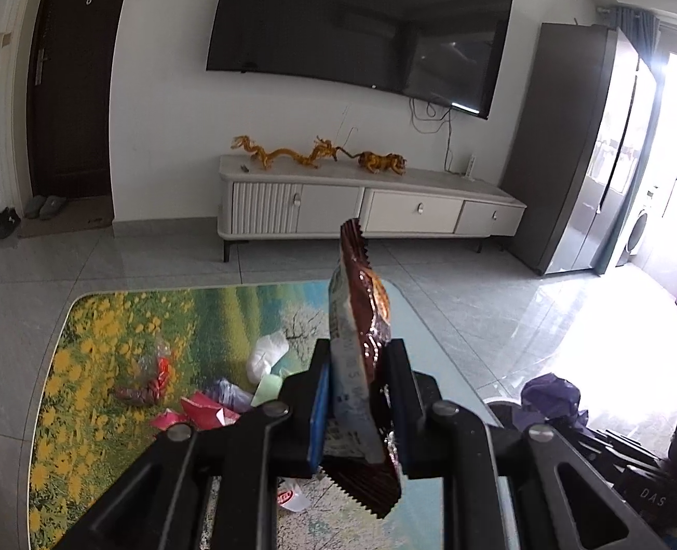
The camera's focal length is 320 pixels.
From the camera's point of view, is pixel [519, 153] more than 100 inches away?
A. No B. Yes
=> A
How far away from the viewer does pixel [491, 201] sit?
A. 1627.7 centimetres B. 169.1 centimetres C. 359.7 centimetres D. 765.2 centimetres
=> B
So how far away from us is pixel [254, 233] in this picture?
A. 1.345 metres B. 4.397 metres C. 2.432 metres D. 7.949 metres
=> A
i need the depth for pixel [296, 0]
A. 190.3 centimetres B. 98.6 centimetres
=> B
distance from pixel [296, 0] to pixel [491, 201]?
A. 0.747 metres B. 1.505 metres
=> B
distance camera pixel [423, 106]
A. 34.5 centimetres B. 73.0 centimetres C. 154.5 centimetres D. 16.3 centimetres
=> C
